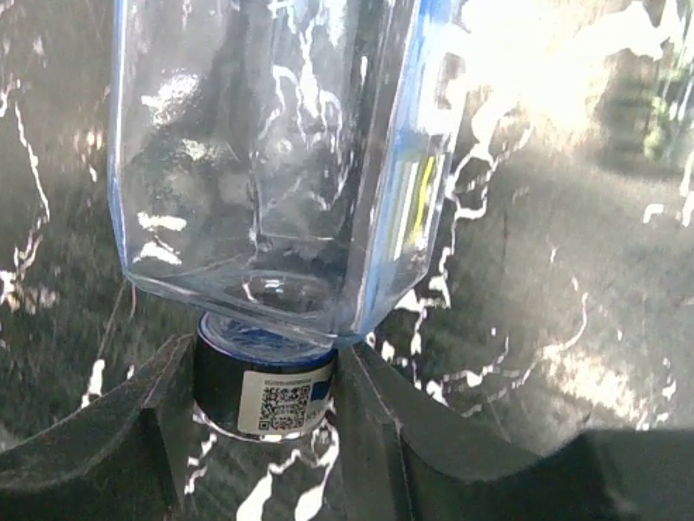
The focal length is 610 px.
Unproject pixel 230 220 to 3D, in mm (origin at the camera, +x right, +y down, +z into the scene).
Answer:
(-22, -8, 114)

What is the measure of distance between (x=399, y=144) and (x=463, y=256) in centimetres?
6.5

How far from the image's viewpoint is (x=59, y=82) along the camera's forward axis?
17.7 centimetres

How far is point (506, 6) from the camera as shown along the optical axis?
0.155 metres

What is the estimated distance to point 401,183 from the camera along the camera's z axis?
0.377 ft

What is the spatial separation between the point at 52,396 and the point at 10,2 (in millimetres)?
127

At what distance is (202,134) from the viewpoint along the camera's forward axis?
0.371ft

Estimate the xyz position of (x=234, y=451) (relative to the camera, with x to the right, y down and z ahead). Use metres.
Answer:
(-0.036, 0.061, 0.191)

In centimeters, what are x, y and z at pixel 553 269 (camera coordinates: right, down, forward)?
(5.3, 0.2, 16.5)

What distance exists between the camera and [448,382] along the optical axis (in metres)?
0.175

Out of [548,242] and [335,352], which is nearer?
[335,352]

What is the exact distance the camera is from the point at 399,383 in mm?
109

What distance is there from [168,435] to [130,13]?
0.261ft

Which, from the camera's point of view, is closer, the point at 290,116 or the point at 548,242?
the point at 290,116

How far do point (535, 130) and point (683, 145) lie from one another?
34mm

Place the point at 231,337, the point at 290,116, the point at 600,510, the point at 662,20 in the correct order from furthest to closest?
the point at 662,20 → the point at 231,337 → the point at 290,116 → the point at 600,510

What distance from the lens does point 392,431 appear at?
86 mm

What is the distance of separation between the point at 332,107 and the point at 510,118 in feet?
0.223

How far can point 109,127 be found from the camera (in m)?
0.178

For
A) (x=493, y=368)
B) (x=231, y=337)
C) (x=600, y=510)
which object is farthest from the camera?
(x=493, y=368)

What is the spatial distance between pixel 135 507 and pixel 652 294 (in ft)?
0.452

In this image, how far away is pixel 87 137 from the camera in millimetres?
178

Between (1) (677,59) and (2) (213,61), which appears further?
(1) (677,59)
